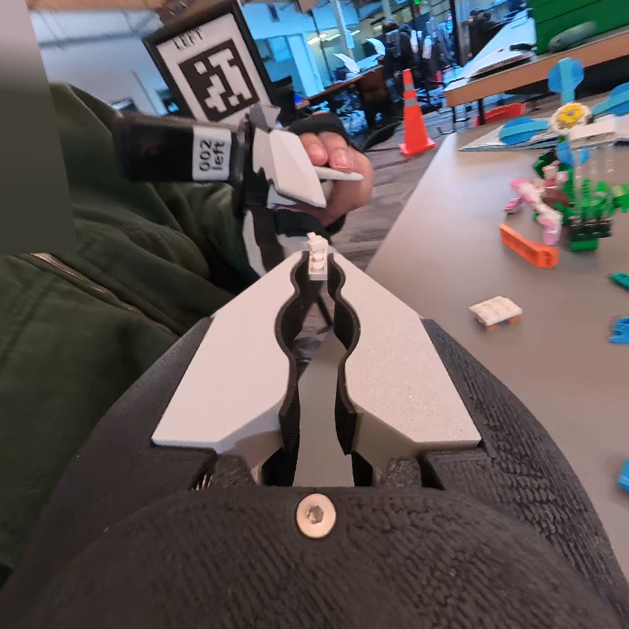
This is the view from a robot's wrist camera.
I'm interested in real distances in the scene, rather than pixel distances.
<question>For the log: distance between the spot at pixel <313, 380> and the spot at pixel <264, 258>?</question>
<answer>10.9 centimeters</answer>
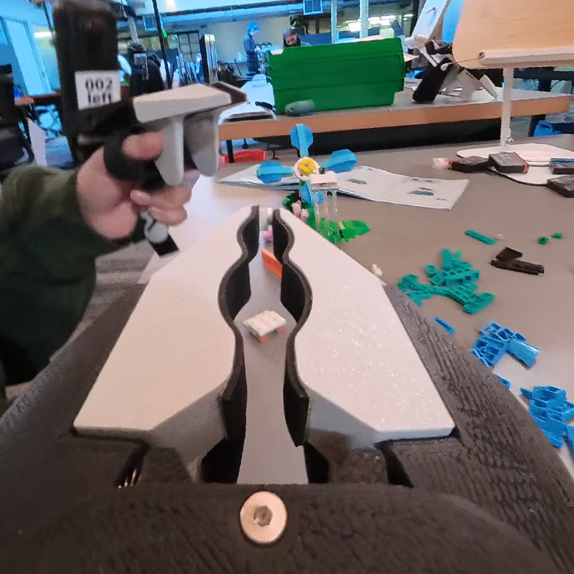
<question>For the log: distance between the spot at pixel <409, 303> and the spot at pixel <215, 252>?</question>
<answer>5.2 centimeters</answer>
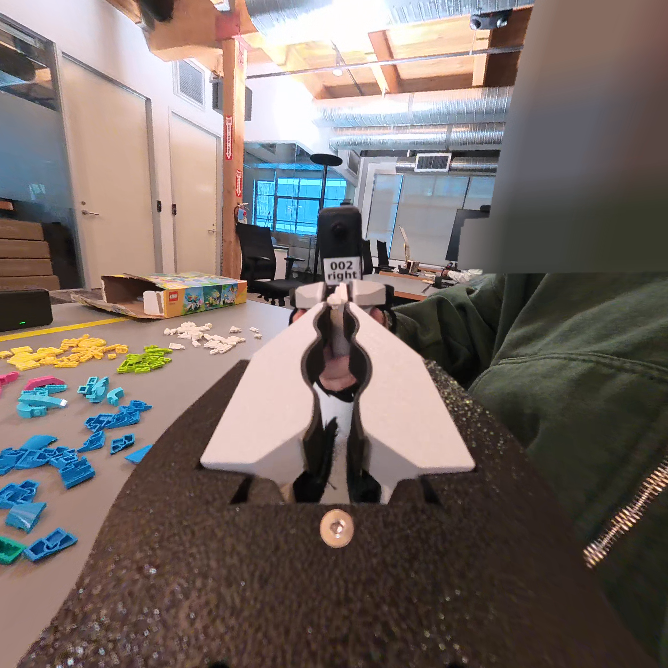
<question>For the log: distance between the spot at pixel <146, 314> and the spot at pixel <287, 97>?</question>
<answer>521.4 centimeters</answer>
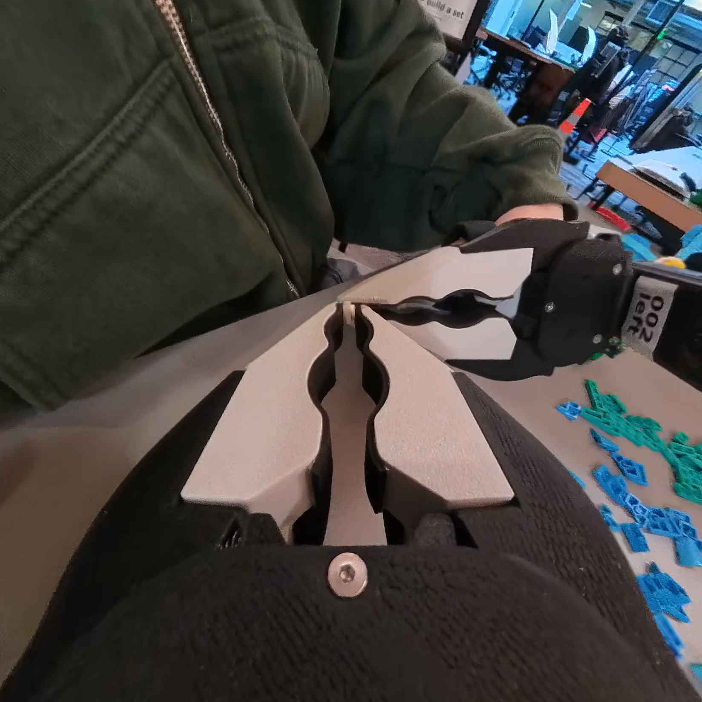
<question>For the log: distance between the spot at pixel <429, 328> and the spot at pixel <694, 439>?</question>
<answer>31.3 centimeters</answer>
